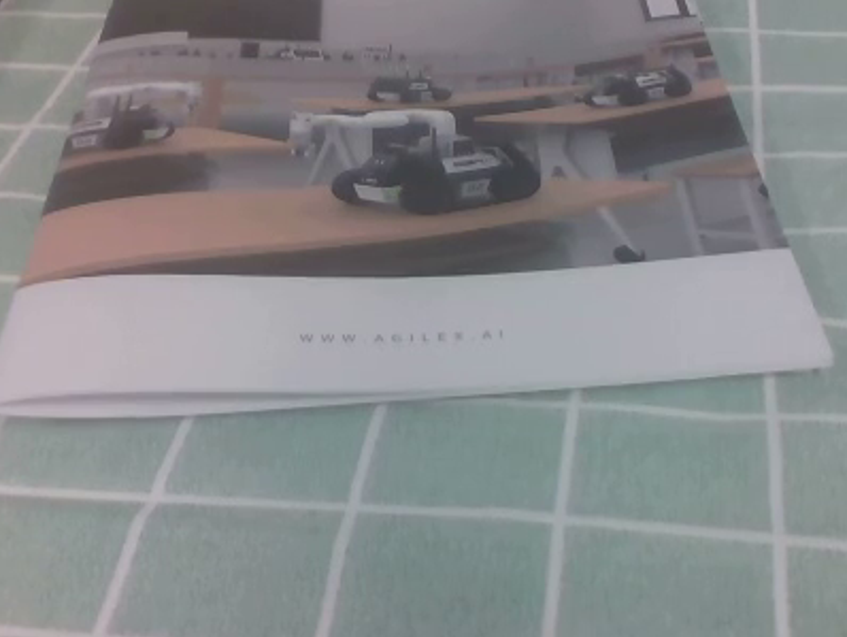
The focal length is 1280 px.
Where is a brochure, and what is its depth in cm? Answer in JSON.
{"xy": [430, 158], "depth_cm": 39.4}
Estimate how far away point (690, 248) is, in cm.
35.4
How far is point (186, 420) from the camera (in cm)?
31.7
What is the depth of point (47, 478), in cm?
30.6
